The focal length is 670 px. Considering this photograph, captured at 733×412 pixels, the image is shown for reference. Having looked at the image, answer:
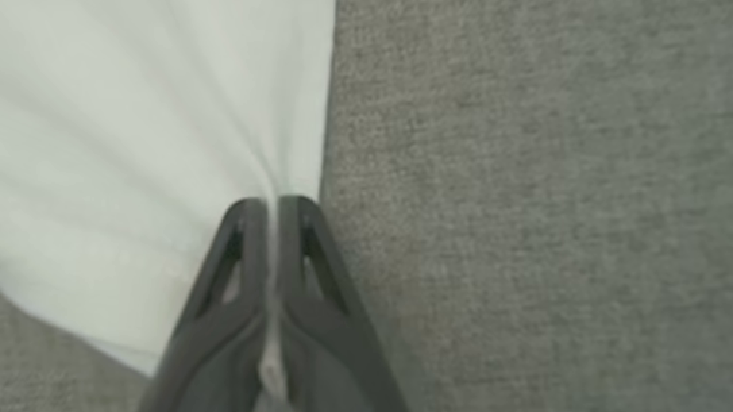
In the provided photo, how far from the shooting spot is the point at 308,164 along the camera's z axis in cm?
10.4

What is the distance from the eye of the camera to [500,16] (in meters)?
0.10

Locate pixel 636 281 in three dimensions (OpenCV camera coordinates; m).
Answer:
(0.036, 0.010, 0.099)

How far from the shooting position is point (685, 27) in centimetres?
10.0

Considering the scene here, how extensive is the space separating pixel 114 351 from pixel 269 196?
1.44 inches

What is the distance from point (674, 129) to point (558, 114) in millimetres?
15

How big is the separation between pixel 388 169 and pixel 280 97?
0.067 ft

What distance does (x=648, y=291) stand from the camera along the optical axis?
0.324 feet

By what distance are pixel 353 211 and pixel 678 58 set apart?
0.05 metres

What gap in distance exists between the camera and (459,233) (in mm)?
102

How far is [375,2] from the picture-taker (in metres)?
0.11

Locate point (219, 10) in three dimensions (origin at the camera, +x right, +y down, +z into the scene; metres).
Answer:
(-0.024, -0.032, 0.106)

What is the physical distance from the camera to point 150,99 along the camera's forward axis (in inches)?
4.19

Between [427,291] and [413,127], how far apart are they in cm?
2.4

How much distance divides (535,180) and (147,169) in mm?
60

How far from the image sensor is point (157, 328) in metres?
0.10

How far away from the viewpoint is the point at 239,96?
0.344 ft

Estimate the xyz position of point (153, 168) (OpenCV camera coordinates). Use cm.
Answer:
(-3.5, -0.6, 10.6)
